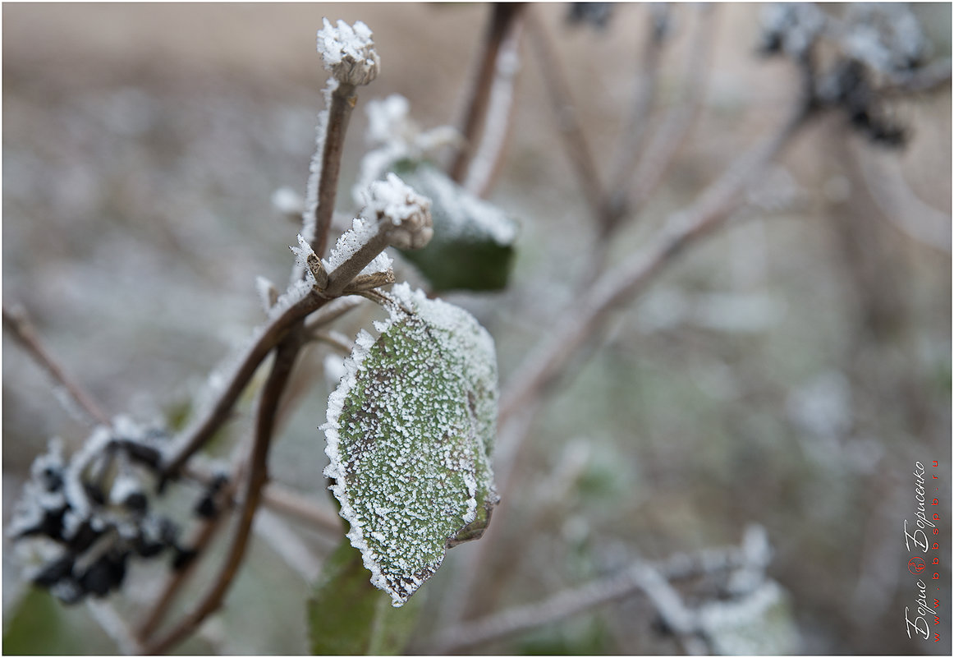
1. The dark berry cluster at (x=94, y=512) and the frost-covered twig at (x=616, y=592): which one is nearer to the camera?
dark berry cluster
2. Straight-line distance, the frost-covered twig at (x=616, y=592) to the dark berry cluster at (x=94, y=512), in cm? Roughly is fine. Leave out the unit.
10
